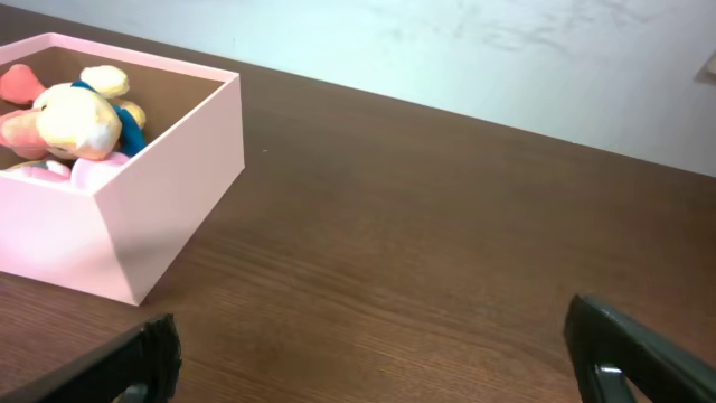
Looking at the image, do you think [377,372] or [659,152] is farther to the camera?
[659,152]

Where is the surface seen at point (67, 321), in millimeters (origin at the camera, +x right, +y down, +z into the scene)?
(-189, 80, 236)

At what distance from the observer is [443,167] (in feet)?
1.486

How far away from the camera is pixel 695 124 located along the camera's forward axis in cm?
52.5

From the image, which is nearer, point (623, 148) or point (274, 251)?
point (274, 251)

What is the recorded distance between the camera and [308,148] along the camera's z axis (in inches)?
17.35

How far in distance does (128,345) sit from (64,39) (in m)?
0.394

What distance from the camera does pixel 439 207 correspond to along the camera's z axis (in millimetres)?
388

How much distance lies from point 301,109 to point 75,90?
0.290 metres

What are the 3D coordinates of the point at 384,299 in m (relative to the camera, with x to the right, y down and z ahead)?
(0.023, 0.078, 0.287)

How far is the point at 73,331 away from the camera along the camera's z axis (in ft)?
0.759

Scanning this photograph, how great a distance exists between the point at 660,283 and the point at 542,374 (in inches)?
7.39

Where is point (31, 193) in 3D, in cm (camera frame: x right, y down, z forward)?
(-17.5, -0.4, 19.4)

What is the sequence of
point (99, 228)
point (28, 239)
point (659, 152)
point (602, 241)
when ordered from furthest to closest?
point (659, 152), point (602, 241), point (28, 239), point (99, 228)

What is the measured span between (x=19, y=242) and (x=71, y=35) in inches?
21.98

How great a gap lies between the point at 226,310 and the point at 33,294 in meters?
0.130

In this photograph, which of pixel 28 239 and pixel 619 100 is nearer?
pixel 28 239

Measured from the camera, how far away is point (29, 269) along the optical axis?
24.7 cm

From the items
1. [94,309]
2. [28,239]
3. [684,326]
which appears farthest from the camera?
[684,326]

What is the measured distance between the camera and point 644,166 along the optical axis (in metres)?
0.537

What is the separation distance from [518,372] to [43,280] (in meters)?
0.342

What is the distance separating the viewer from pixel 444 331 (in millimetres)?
272

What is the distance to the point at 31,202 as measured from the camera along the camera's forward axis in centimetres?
19.9
